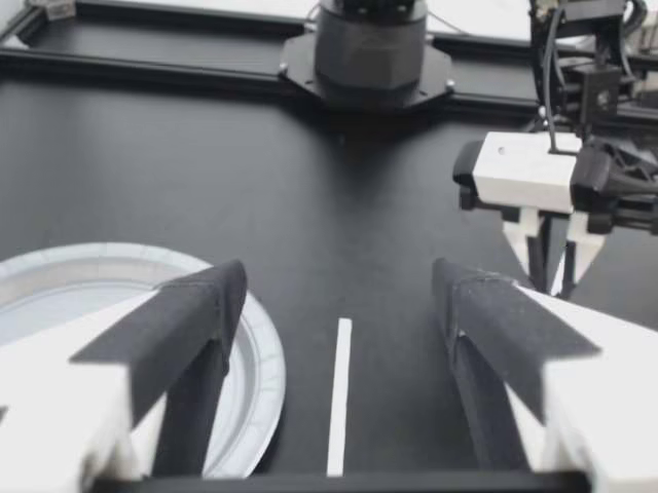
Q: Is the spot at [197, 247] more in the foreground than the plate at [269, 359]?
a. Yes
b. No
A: b
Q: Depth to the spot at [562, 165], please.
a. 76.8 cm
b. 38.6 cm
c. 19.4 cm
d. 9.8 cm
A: b
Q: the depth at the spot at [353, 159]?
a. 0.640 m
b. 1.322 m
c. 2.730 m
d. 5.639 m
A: a
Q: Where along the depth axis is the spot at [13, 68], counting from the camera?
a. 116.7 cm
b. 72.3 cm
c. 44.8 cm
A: b
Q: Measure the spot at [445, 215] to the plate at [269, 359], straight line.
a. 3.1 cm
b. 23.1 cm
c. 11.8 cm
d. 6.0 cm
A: b
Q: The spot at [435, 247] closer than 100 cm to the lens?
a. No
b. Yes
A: b
